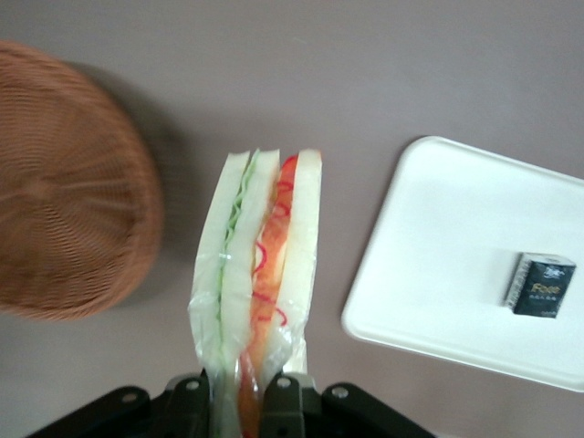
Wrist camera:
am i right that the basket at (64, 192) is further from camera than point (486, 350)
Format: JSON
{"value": false}
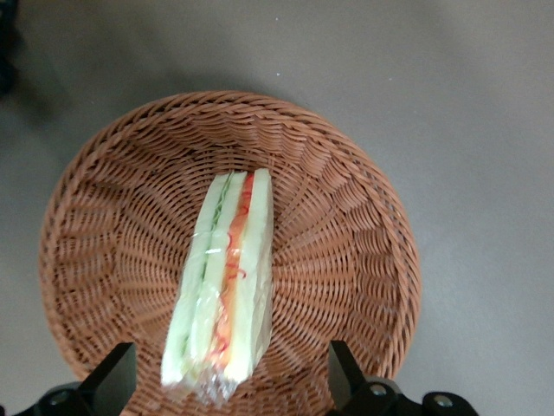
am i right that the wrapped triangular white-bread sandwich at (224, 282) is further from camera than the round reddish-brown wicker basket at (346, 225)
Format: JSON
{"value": false}
